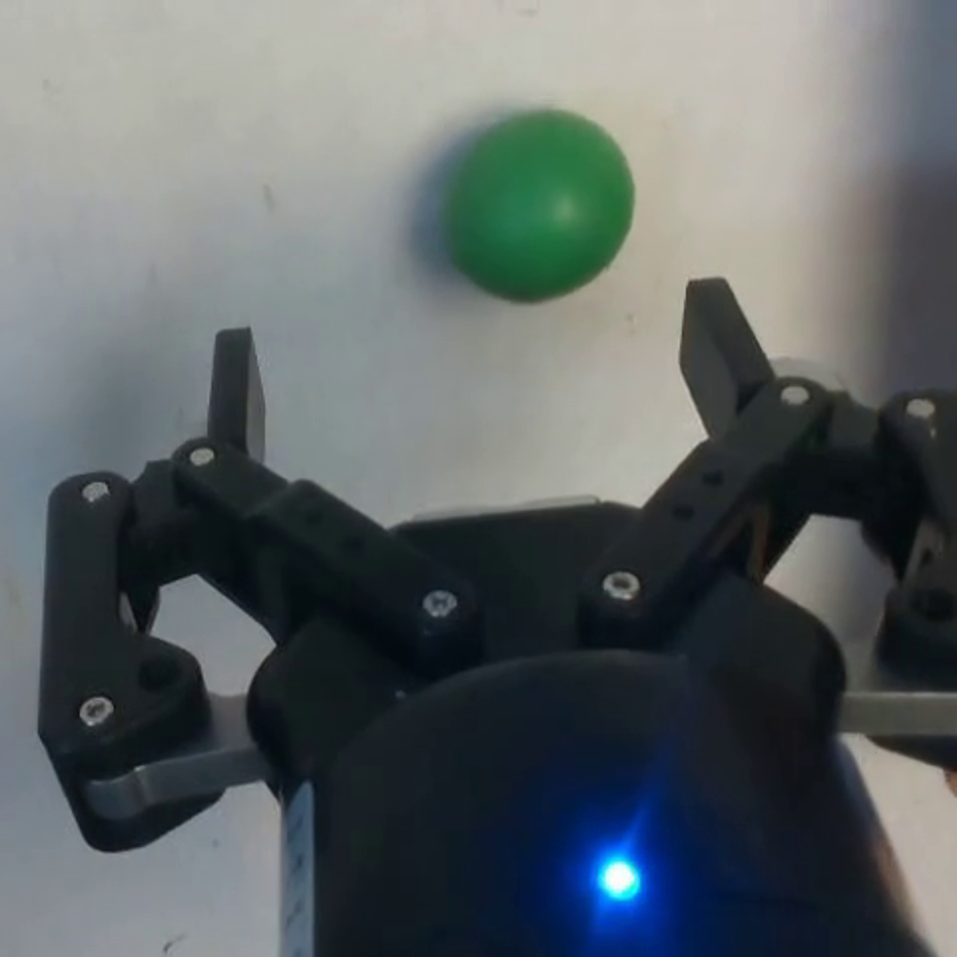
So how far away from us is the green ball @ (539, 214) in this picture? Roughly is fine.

I'd say 27 cm.

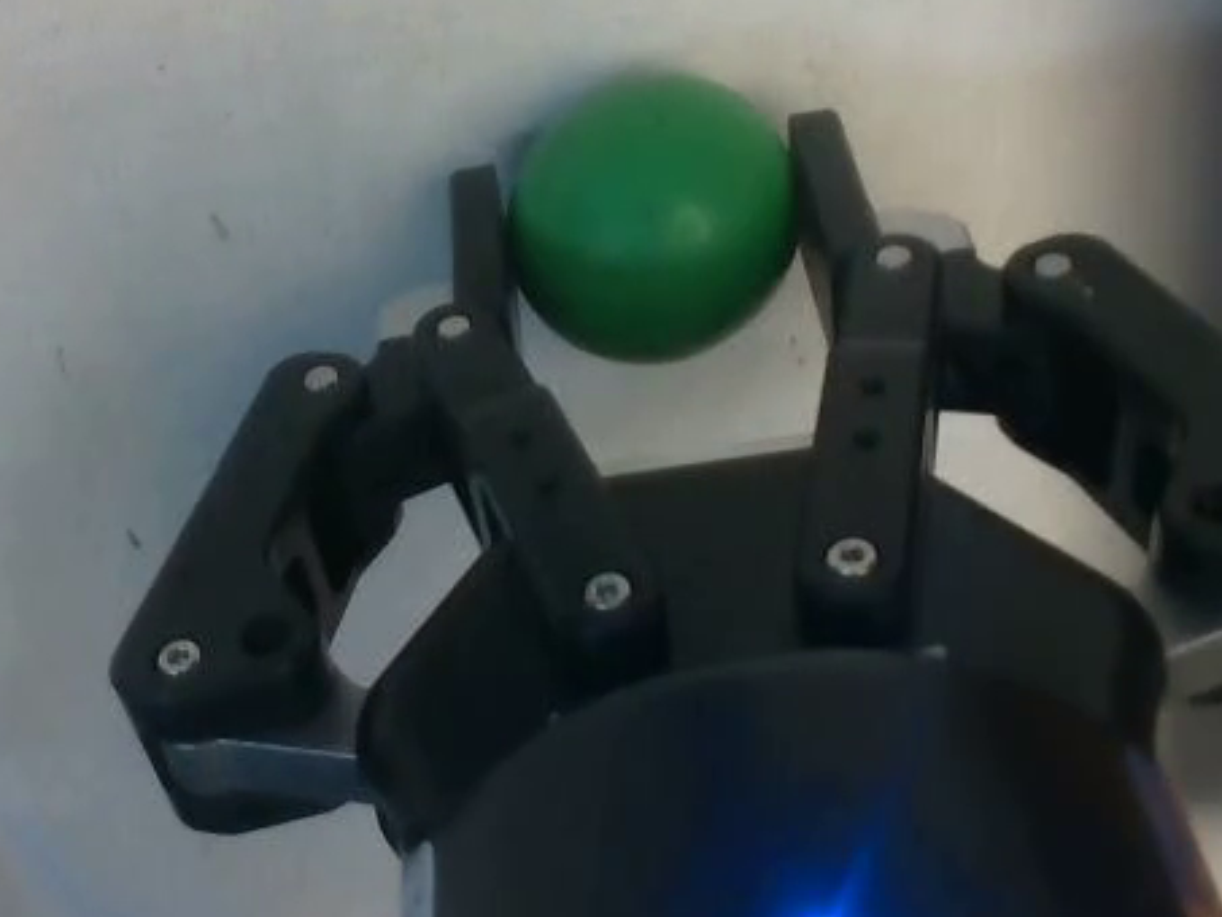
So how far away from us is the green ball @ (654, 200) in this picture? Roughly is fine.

I'd say 23 cm.

